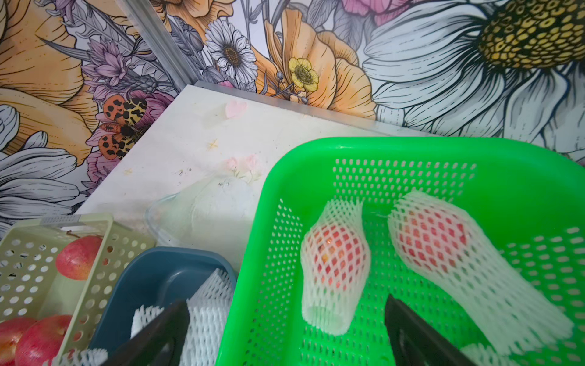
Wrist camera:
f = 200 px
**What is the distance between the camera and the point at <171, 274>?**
Approximately 30.0 centimeters

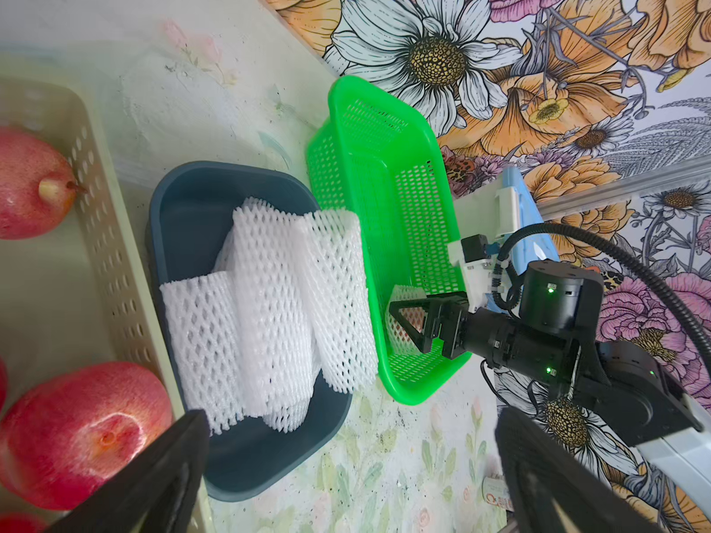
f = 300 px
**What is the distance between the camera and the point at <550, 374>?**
Approximately 30.8 centimeters

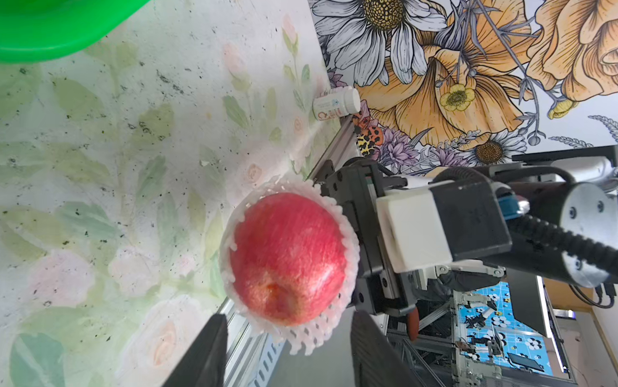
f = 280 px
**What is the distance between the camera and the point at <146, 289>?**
Approximately 23.4 centimeters

